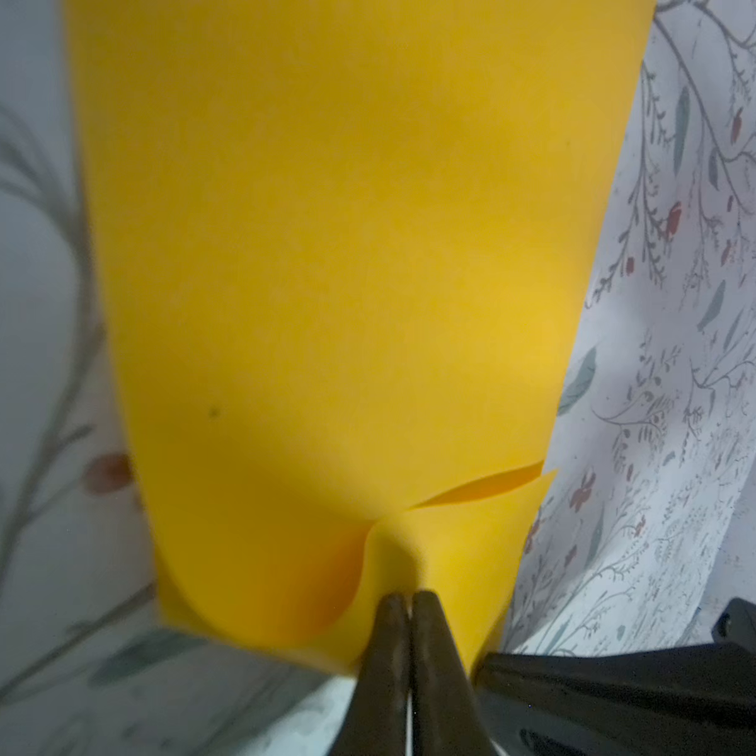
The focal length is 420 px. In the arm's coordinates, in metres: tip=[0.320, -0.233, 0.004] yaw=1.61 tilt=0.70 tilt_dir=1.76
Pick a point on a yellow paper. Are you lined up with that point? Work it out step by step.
Yellow paper: pixel (380, 355)
Going straight down, the gripper lands at: (397, 605)
Gap right in the picture: about -0.005 m
Gap up in the picture: about 0.058 m
Picture right, in the arm's axes = (cos(yaw), sin(yaw)) = (cos(1.61), sin(1.61)) = (-0.039, 0.999)
Picture up, in the arm's axes = (-sin(yaw), cos(yaw)) = (-0.999, -0.039)
Move = gap right * picture right + gap up * picture up = -0.005 * (-0.039, 0.999) + 0.058 * (-0.999, -0.039) = (-0.058, -0.007) m
New position = tip + move = (0.320, -0.233) + (-0.058, -0.007) = (0.262, -0.240) m
Distance to move = sqrt((-0.058)^2 + (-0.007)^2) = 0.058 m
Lined up (within 0.02 m)? 0.058 >= 0.02, so no
